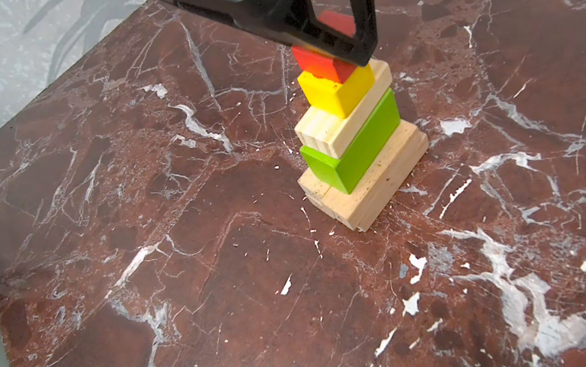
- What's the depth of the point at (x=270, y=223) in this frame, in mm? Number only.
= 280
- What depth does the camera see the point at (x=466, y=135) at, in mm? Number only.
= 244
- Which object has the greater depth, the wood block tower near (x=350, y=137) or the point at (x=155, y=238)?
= point at (x=155, y=238)
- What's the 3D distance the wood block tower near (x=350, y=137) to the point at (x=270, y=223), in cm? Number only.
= 10.5
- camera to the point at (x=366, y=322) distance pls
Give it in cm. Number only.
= 21.2
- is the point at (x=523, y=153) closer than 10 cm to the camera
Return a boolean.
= False
